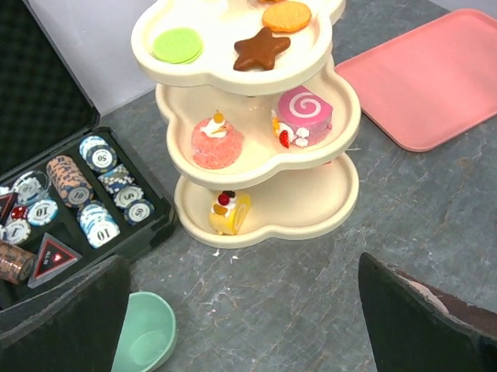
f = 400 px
(1) An instruction says 'move ___ from the orange flower cookie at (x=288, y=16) to reach the teal cup' in the camera's view. Which word would make it wrong, right or left?
Solution: right
(2) After a left-right flip of the image, is the teal cup to the right or left of the orange flower cookie?
Solution: right
